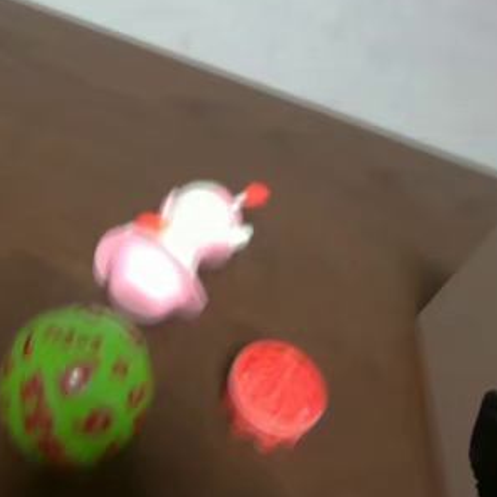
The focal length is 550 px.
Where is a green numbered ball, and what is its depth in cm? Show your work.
Pixel: (74, 378)
Edge pixels: (75, 306), (75, 464)
Apparent span = 464 − 306 = 158 px
Real span ≈ 6.3 cm
Distance from the camera = focal length × real span ÷ apparent span = 550 × 6.3 ÷ 158 = 21.9 cm
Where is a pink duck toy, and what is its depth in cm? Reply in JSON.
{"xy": [153, 252], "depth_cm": 29.4}
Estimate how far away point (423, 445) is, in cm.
31.4
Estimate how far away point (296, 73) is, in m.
0.592
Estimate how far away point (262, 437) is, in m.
0.276
